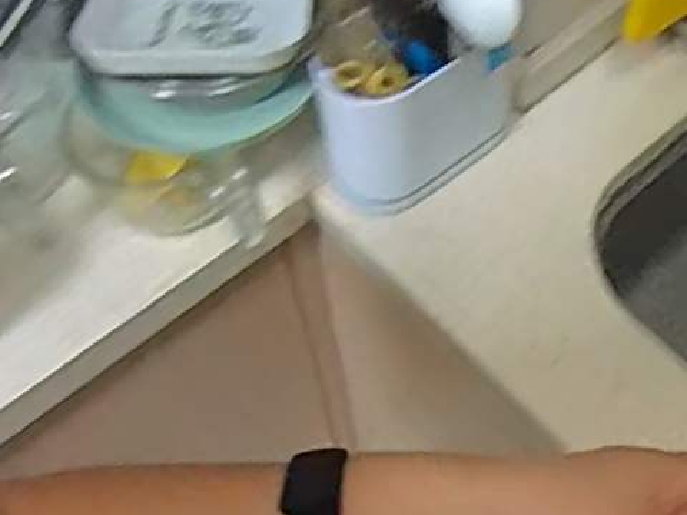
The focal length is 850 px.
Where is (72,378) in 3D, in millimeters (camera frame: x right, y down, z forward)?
(-190, 83, 628)

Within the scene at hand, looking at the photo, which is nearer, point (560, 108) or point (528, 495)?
point (528, 495)

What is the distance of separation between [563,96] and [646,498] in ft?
1.421

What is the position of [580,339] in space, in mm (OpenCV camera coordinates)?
(167, 57, 601)

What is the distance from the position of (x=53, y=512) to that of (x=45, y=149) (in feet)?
1.176

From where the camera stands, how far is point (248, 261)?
2.224ft

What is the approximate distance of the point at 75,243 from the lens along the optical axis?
665 mm

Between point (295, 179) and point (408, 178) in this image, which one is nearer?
point (408, 178)

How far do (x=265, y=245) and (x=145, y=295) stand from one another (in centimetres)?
10.1

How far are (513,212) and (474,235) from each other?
3.5 cm

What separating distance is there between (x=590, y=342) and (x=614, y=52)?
0.268 meters

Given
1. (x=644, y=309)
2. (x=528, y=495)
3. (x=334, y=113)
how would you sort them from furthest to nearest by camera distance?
1. (x=644, y=309)
2. (x=334, y=113)
3. (x=528, y=495)

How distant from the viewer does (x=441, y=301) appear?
0.634 meters

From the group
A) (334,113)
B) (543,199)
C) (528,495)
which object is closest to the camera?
(528,495)

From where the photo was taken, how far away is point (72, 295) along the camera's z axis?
0.646 meters

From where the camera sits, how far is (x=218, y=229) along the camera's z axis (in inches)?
26.05

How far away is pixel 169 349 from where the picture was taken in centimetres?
75.1

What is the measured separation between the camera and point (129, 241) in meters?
0.667

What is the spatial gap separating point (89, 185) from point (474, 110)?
0.300m

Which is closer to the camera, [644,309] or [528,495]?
[528,495]

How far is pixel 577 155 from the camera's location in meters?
0.670

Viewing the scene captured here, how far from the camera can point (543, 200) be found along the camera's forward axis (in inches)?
25.43

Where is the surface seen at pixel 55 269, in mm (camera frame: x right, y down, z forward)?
(-215, 7, 657)
